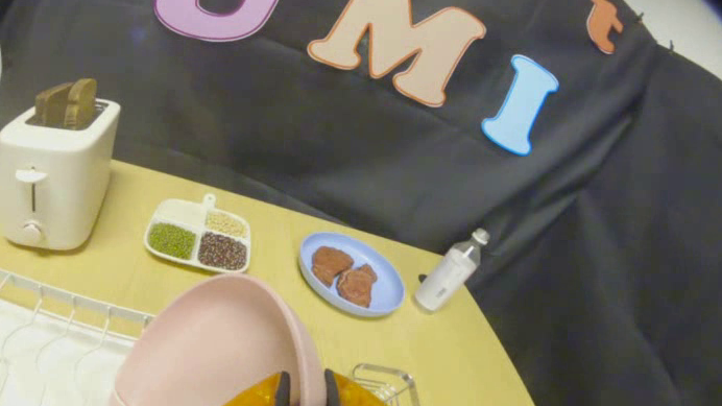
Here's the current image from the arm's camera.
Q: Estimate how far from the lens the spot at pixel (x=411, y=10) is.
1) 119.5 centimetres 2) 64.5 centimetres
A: 2
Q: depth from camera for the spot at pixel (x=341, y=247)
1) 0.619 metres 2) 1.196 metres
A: 1
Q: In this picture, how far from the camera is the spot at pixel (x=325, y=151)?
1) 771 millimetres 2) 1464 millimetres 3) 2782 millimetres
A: 1
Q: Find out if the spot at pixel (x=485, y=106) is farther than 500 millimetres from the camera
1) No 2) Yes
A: 2
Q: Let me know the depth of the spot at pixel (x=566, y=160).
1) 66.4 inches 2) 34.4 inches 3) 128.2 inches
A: 2
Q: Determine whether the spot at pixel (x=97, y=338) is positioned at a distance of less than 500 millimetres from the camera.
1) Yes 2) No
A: 1
